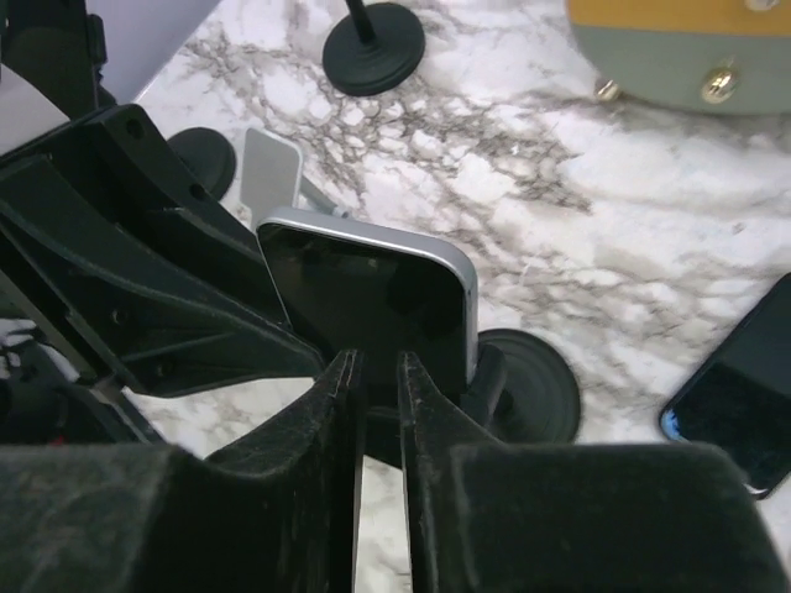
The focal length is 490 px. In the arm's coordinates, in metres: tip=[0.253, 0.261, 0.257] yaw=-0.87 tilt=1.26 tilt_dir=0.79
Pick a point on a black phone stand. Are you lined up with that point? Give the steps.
Black phone stand: at (375, 48)
Going straight down, the gripper lands at: (484, 438)
Gap right in the image ≈ -0.078 m
Gap up in the image ≈ 0.384 m
Image right, in the arm's axes = (cos(yaw), sin(yaw)) = (cos(-0.87), sin(-0.87)) = (0.645, -0.764)
Image up, in the arm's axes = (-sin(yaw), cos(yaw)) = (0.764, 0.645)
Move = gap right × image right + gap up × image up = -0.078 × (0.645, -0.764) + 0.384 × (0.764, 0.645) = (0.243, 0.307) m
New position = tip + move = (0.253, 0.261) + (0.243, 0.307) = (0.496, 0.568) m
Distance to move = √(0.243² + 0.307²) = 0.392 m
Lined up (within 0.02 m)? 0.392 ≥ 0.02, so no
